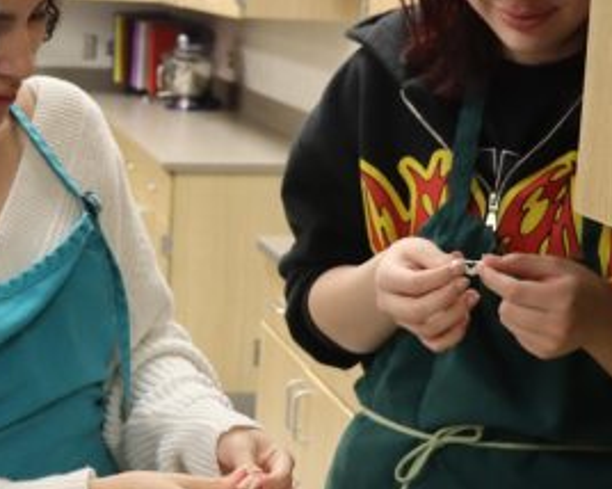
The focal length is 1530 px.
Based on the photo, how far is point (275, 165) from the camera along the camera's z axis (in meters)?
4.50

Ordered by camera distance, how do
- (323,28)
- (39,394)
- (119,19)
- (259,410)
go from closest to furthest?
(39,394)
(259,410)
(323,28)
(119,19)

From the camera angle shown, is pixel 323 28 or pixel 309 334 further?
pixel 323 28

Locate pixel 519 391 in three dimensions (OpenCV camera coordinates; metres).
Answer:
(0.21, 0.14, 1.50)

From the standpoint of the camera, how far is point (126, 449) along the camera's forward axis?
157cm

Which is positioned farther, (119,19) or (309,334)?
(119,19)

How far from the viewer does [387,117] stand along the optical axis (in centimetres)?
158

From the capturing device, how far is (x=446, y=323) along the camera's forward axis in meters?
1.43

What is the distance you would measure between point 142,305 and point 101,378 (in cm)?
12

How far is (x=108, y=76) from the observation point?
6.78 m

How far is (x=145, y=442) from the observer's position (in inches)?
61.5

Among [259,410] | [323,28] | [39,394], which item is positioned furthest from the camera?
[323,28]

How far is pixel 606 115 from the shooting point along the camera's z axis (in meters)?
1.05

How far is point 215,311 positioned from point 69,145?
3.03 metres

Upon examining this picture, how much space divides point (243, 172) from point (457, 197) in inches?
117

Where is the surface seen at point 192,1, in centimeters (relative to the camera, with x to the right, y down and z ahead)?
(-40, -85, 542)

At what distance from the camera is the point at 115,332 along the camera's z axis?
5.11 ft

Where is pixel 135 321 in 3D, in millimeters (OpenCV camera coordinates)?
(-180, 81, 1608)

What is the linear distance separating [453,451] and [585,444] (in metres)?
0.13

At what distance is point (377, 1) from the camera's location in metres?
3.27

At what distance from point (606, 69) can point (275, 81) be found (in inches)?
179

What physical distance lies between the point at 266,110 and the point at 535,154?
4.14 m
